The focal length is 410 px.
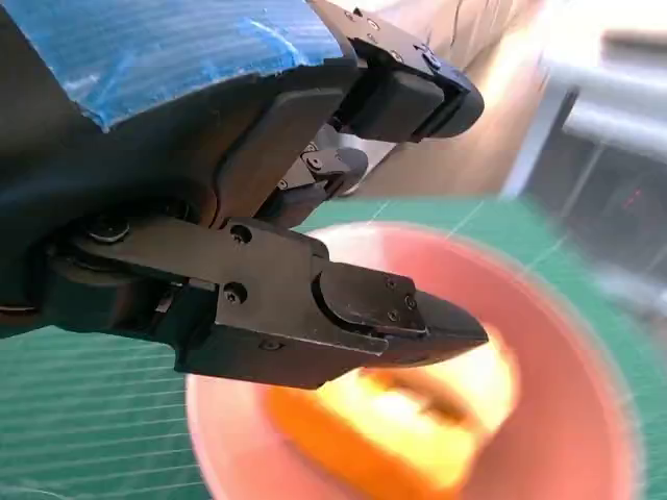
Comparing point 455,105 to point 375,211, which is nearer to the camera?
point 455,105

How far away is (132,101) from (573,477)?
0.805 ft

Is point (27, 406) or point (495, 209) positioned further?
point (495, 209)

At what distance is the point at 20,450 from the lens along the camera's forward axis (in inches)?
9.31

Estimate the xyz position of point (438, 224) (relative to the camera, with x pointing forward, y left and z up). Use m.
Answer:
(0.438, -0.114, 0.030)

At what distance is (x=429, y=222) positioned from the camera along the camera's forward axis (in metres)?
0.44

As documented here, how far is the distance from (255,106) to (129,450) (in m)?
0.25

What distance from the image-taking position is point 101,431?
0.809ft

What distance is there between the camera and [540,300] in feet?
0.81

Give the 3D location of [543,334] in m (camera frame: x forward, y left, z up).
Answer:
(0.246, -0.128, -0.050)

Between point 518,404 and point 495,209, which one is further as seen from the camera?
point 495,209

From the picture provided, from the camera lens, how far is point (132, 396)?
0.27 metres

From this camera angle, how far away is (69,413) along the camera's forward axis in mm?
254

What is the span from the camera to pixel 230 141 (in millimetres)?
65

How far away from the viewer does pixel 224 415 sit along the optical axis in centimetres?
21.1

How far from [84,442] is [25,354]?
0.291 feet

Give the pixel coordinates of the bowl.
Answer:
(584, 396)

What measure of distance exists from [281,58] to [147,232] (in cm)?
3.4
